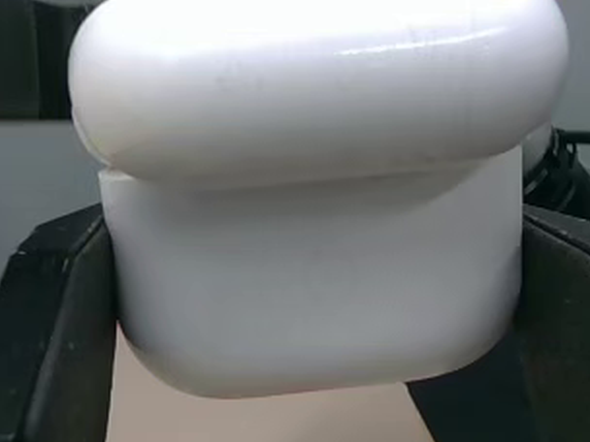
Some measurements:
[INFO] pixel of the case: (307, 175)
